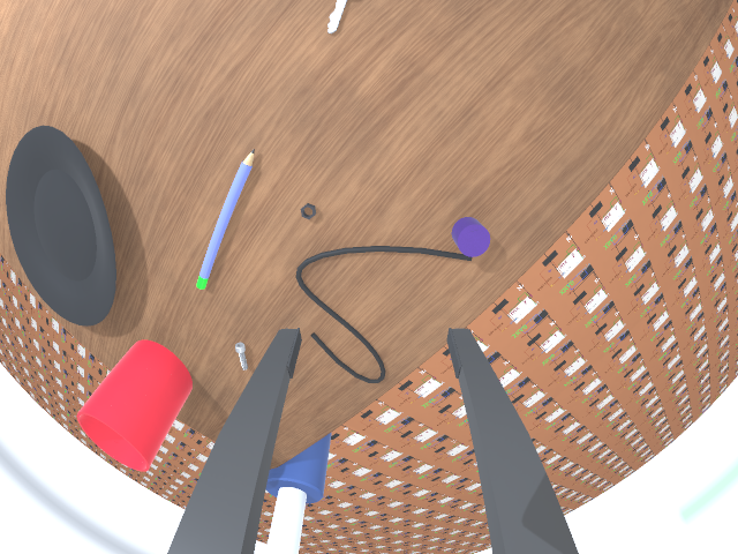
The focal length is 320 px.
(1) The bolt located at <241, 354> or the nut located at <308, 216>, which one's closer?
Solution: nut
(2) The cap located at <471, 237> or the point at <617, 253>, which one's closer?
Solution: cap located at <471, 237>
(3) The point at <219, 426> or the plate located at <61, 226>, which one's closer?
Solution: plate located at <61, 226>
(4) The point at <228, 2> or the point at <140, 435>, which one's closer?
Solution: point at <228, 2>
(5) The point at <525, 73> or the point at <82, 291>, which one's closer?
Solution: point at <525, 73>
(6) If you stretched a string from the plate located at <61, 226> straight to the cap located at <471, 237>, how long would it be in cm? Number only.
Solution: 40
